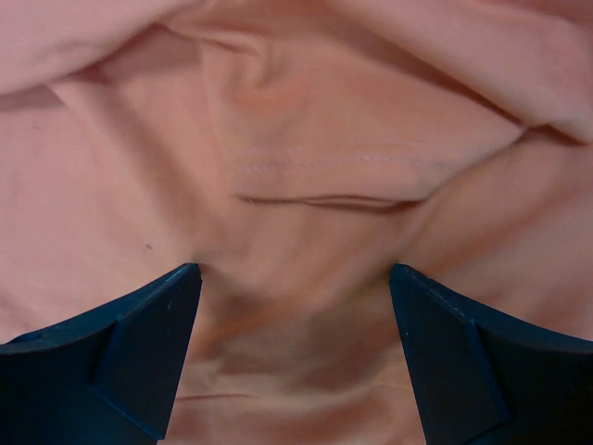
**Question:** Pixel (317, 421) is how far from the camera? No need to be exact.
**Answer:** From where the picture was taken, pixel (317, 421) is about 165 mm away.

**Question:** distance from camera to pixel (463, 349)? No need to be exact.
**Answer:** The estimated depth of pixel (463, 349) from the camera is 82 mm.

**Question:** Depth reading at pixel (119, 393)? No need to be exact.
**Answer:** The range from the camera to pixel (119, 393) is 84 mm.

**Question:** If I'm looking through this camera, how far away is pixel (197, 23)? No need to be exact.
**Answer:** The distance between the lens and pixel (197, 23) is 125 mm.

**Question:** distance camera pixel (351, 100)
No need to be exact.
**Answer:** The scene depth at pixel (351, 100) is 128 mm.

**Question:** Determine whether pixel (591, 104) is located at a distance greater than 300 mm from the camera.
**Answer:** No

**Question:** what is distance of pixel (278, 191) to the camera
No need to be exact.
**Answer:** Looking through the camera, pixel (278, 191) is about 133 mm away.

